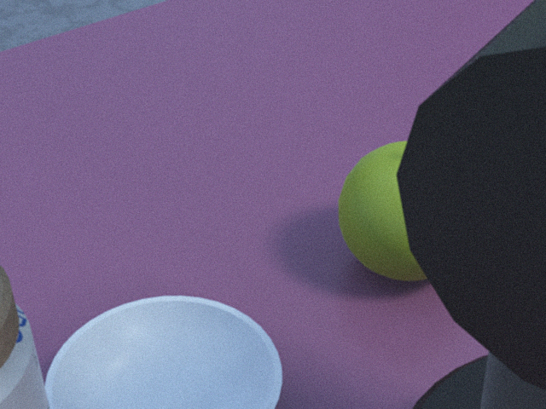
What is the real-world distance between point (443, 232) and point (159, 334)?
214mm

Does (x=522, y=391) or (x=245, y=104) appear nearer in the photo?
(x=522, y=391)

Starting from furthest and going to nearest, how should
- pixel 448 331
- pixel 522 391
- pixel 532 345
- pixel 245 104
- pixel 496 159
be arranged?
pixel 245 104, pixel 448 331, pixel 522 391, pixel 532 345, pixel 496 159

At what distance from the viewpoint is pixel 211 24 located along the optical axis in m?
0.68

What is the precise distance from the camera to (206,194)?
541 mm

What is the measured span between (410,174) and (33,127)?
0.38m

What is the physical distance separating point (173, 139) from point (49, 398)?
0.685 feet

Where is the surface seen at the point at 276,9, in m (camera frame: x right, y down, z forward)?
(0.003, -0.128, 0.692)

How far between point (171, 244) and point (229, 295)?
4.6 cm

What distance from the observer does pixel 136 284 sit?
0.49 metres

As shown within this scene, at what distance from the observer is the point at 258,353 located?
1.409 ft

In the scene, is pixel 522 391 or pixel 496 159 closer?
pixel 496 159

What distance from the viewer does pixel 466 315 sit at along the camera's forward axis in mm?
270

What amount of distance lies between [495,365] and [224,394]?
0.14 meters

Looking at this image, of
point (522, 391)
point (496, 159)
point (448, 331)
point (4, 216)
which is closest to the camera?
point (496, 159)

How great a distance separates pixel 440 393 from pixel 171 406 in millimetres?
110

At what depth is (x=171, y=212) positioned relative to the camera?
531 mm

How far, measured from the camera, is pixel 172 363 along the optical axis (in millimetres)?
444

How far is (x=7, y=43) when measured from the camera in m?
2.16

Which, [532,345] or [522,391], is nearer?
[532,345]

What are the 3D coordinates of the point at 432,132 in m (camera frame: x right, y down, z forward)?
(0.037, -0.017, 0.245)

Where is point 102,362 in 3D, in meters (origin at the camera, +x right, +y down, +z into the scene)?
(-0.070, 0.065, 0.437)

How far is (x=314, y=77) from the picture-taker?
62.6cm
